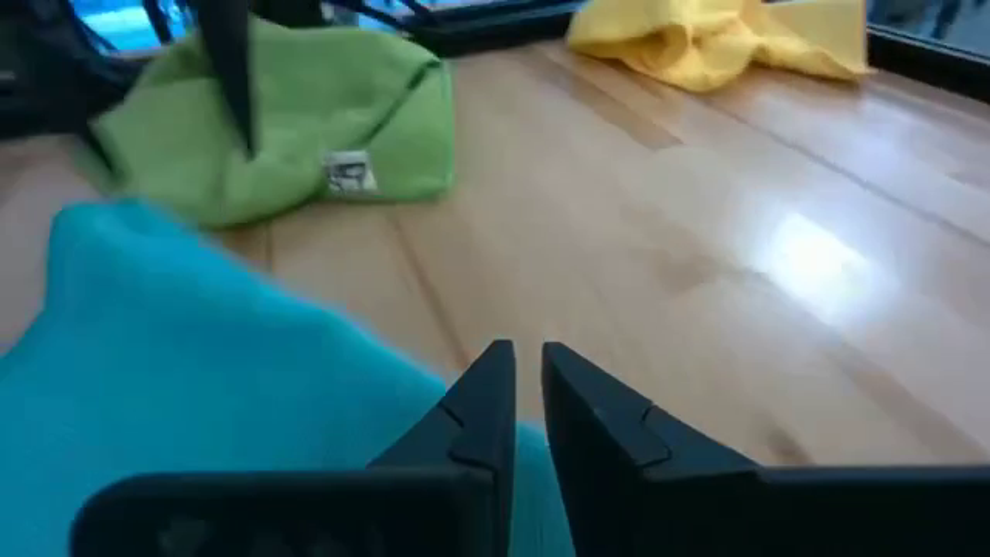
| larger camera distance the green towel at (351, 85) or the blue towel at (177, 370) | green towel |
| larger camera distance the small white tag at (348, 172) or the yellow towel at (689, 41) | yellow towel |
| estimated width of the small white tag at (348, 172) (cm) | 2.3 |
